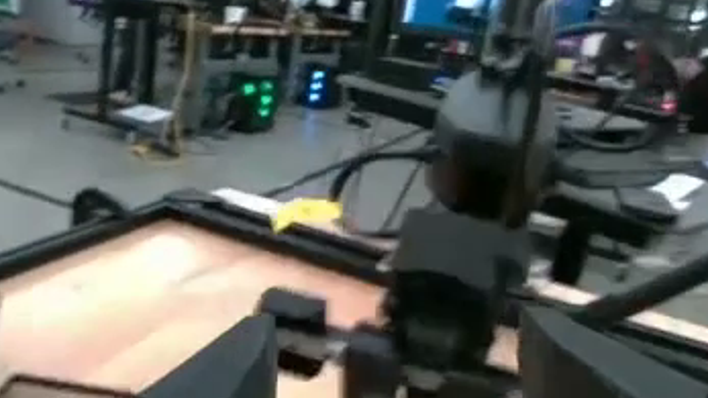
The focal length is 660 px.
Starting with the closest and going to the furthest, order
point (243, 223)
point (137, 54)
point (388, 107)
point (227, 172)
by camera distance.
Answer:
point (243, 223) → point (388, 107) → point (227, 172) → point (137, 54)

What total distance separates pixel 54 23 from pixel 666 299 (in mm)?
6292

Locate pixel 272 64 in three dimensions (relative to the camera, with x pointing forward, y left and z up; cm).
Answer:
(566.4, 70.4, 114.9)

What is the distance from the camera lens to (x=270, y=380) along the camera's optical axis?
0.10 meters

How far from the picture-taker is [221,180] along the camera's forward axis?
3951mm

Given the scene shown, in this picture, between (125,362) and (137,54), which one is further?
(137,54)

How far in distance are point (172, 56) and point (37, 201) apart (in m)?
1.91

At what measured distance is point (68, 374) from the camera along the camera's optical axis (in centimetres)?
47.8

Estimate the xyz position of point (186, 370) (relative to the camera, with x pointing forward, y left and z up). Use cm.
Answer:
(8.2, 2.1, -2.1)

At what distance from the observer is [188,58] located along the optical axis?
14.743 feet

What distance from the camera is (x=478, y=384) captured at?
1.002 ft

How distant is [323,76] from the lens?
19.635 ft

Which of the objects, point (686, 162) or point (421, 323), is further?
point (686, 162)

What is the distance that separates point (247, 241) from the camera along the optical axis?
0.80 metres

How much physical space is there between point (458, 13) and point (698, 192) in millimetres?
583

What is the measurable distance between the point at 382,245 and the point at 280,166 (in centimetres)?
370.1

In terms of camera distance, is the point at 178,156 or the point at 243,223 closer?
the point at 243,223

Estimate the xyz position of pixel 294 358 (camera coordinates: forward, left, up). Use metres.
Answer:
(0.363, 0.033, -0.088)

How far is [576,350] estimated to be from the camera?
87 mm

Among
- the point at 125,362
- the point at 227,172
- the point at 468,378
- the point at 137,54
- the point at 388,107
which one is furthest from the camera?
the point at 137,54

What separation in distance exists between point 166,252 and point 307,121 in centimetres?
524.5

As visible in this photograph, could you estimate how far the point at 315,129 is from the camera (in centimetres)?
561.8

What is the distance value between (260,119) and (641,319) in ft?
15.31
